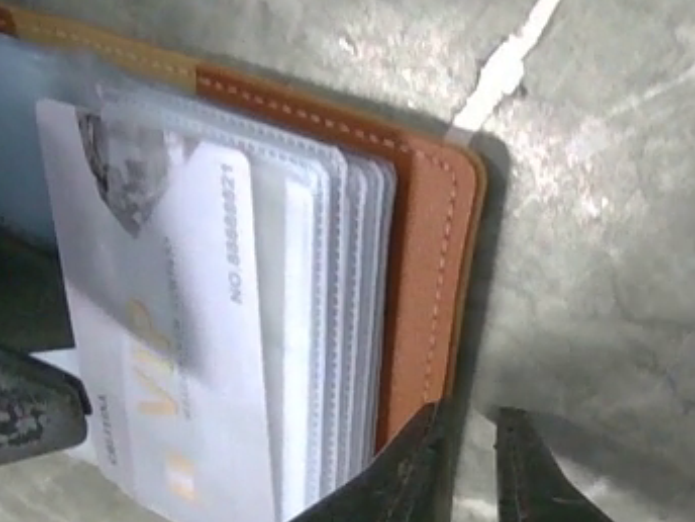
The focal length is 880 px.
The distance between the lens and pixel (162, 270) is 16.7 centimeters.
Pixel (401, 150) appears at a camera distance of 14.2 centimeters.
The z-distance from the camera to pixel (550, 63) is 12.6 centimeters.
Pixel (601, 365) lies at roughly 13.8 centimeters from the camera.
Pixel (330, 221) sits 14.0 centimeters from the camera.
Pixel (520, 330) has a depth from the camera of 14.5 centimeters.
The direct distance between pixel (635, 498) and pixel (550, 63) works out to 7.4 centimeters.
